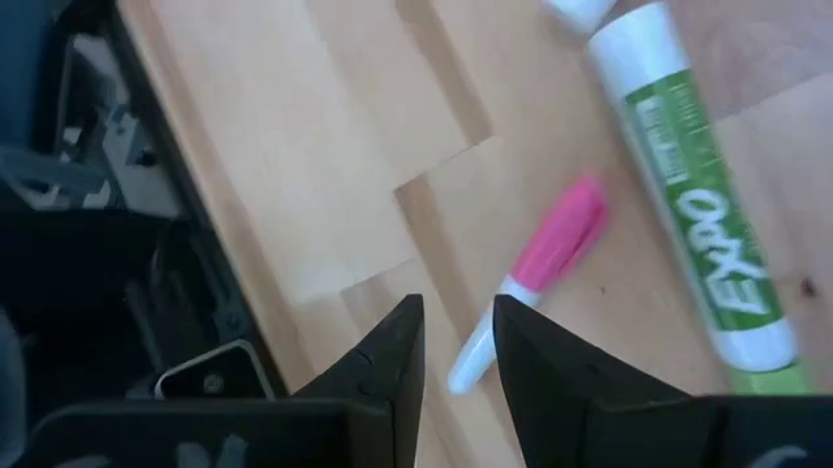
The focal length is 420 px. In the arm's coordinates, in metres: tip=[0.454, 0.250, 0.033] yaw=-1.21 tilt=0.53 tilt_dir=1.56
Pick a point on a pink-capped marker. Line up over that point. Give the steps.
Pink-capped marker: at (568, 234)
Going straight down, the gripper lands at: (502, 274)
Offset right in the picture ≈ 0.021 m
Offset up in the picture ≈ 0.017 m
Picture right, in the arm's axes = (cos(yaw), sin(yaw)) = (cos(-1.21), sin(-1.21)) = (0.353, -0.936)
Picture up, in the arm's axes = (-sin(yaw), cos(yaw)) = (0.936, 0.353)
Move = offset right × picture right + offset up × picture up = 0.021 × (0.353, -0.936) + 0.017 × (0.936, 0.353) = (0.023, -0.014) m
Target = tip + move = (0.454, 0.250) + (0.023, -0.014) = (0.477, 0.236) m
Distance to move = √(0.023² + (-0.014)²) = 0.027 m
Lined up already (within 0.02 m)? 0.027 ≥ 0.02, so no
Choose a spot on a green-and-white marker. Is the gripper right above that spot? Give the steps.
Green-and-white marker: at (641, 57)
Going straight down, the gripper lands at: (502, 274)
Offset right in the picture ≈ 0.036 m
Offset up in the picture ≈ 0.062 m
Picture right, in the arm's axes = (cos(yaw), sin(yaw)) = (cos(-1.21), sin(-1.21)) = (0.353, -0.936)
Picture up, in the arm's axes = (-sin(yaw), cos(yaw)) = (0.936, 0.353)
Move = offset right × picture right + offset up × picture up = 0.036 × (0.353, -0.936) + 0.062 × (0.936, 0.353) = (0.071, -0.012) m
Target = tip + move = (0.454, 0.250) + (0.071, -0.012) = (0.525, 0.238) m
Distance to move = √(0.071² + (-0.012)²) = 0.072 m
Lined up (within 0.02 m)? 0.072 ≥ 0.02, so no
